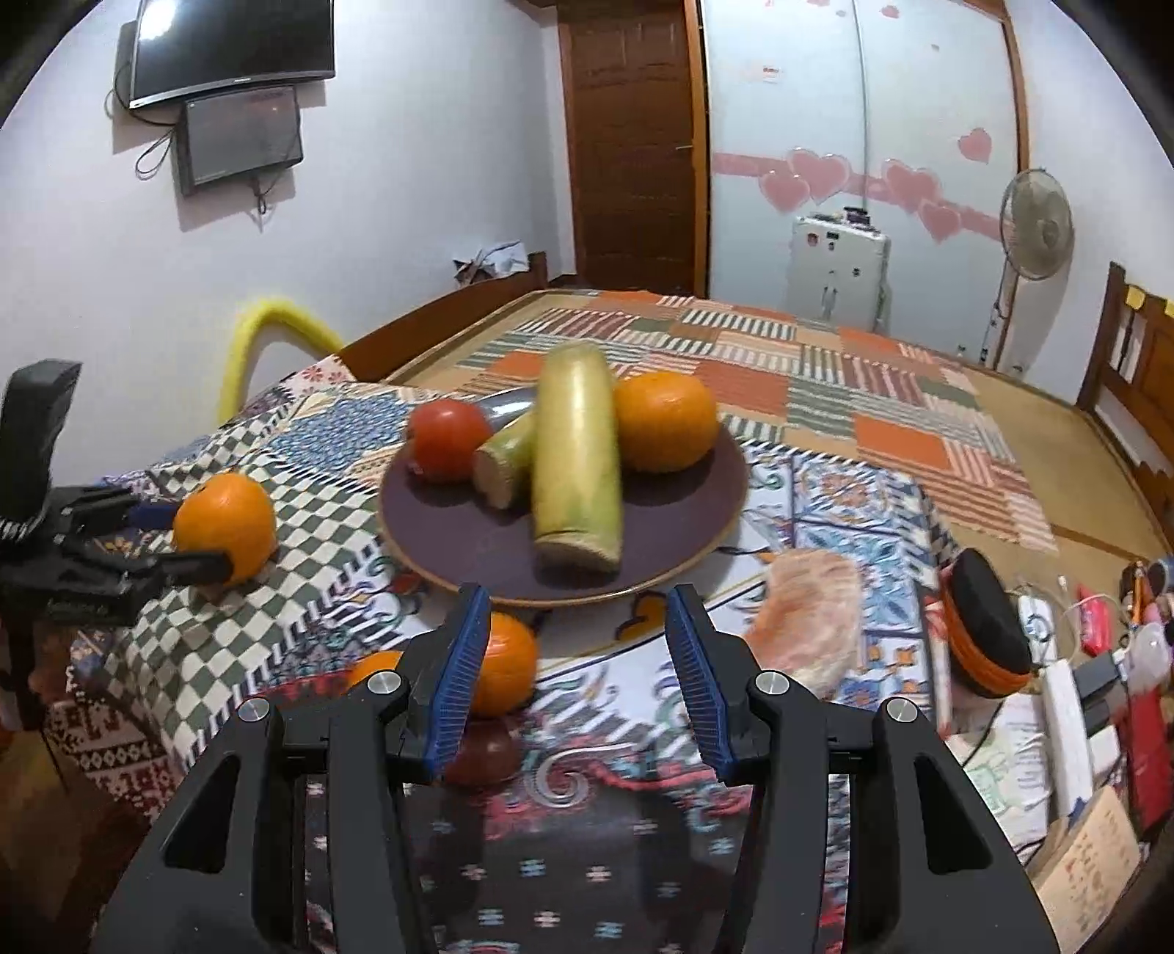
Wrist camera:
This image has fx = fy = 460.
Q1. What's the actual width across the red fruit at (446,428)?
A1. I'd estimate 0.04 m.

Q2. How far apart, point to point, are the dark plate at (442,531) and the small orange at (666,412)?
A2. Estimated: 0.12 m.

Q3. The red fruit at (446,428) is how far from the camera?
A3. About 0.22 m from the camera.

